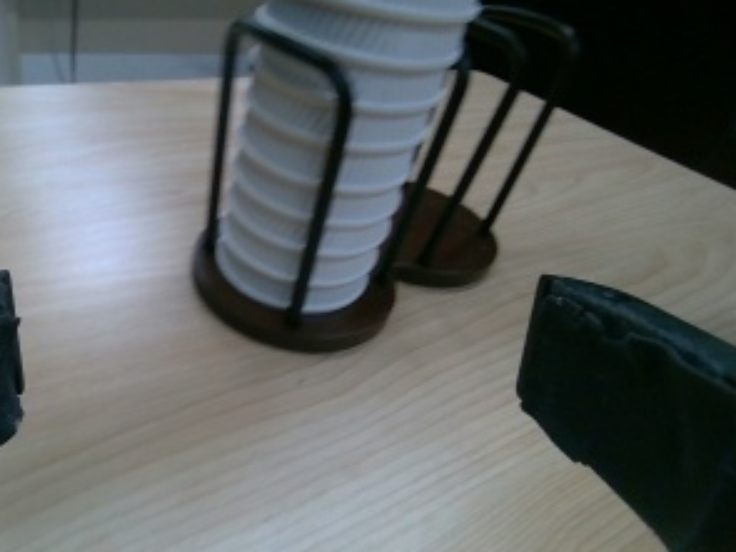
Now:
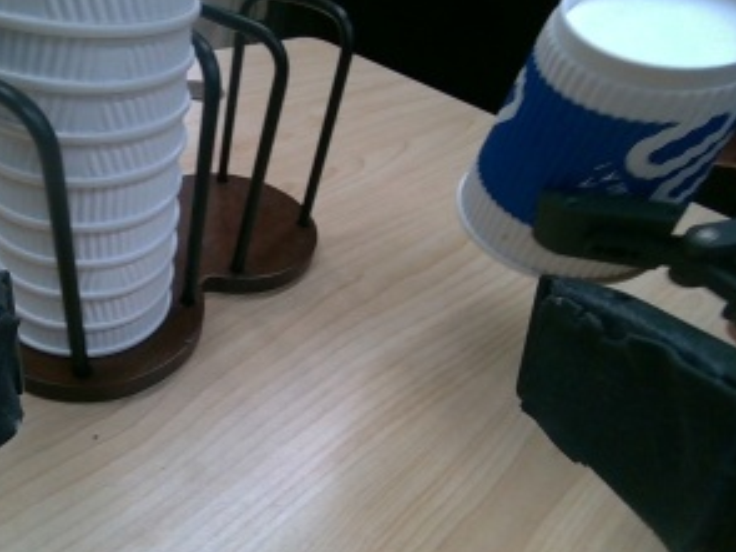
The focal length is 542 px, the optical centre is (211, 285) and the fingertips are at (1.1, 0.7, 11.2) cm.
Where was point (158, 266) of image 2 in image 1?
[376, 239]
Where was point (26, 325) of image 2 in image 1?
[252, 277]
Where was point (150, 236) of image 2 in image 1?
[380, 208]
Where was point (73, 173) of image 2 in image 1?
[351, 137]
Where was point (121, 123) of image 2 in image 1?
[397, 98]
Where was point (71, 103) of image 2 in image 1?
[365, 75]
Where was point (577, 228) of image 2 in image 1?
out of view
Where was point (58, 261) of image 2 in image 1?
[313, 217]
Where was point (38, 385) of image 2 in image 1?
[253, 329]
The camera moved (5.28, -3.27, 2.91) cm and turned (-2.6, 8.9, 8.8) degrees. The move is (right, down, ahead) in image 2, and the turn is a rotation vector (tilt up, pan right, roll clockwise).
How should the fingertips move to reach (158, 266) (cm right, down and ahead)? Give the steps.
Match in image 1: (376, 239)
Lens distortion: small
With the camera's turn undone = (376, 239) rotated by (2.6, -8.9, -8.8) degrees = (278, 198)
Shift in x = 278 - 158 = 120 px
Pixels from centre = 278 - 211 = 67 px
Depth = (focal length · move right - pixels from centre · move ahead) / shift = (542 · 5.28 - 67 · 2.91) / 120 = (2861.76 - 194.97) / 120 = 2666.79 / 120 = 22.2 cm
Right of the camera = (x - centre x) · depth / focal length = (158 - 211) · 22.2 / 542 = -2.2 cm
Down from the camera = (y - centre y) · depth / focal length = (266 - 285) · 22.2 / 542 = -0.8 cm
Offset = (right, down, depth) - fingertips = (-2.2, -0.8, 22.2) - (1.1, 0.7, 11.2) = (-3.3, -1.5, 11.0) cm
If I closed now, would that point be between the fingertips? no
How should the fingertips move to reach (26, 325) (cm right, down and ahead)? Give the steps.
Match in image 1: (252, 277)
Lens distortion: small
With the camera's turn undone = (252, 277) rotated by (2.6, -8.9, -8.8) degrees = (164, 253)
Shift in x = 164 - 26 = 138 px
Pixels from centre = 164 - 211 = -47 px
Depth = (focal length · move right - pixels from centre · move ahead) / shift = (542 · 5.28 - (-47) · 2.91) / 138 = (2861.76 - (-136.77)) / 138 = 2998.53 / 138 = 21.7 cm
Right of the camera = (x - centre x) · depth / focal length = (26 - 211) · 21.7 / 542 = -7.4 cm
Down from the camera = (y - centre y) · depth / focal length = (325 - 285) · 21.7 / 542 = 1.6 cm
Offset = (right, down, depth) - fingertips = (-7.4, 1.6, 21.7) - (1.1, 0.7, 11.2) = (-8.5, 0.9, 10.5) cm
If I closed now, would that point be between the fingertips? no
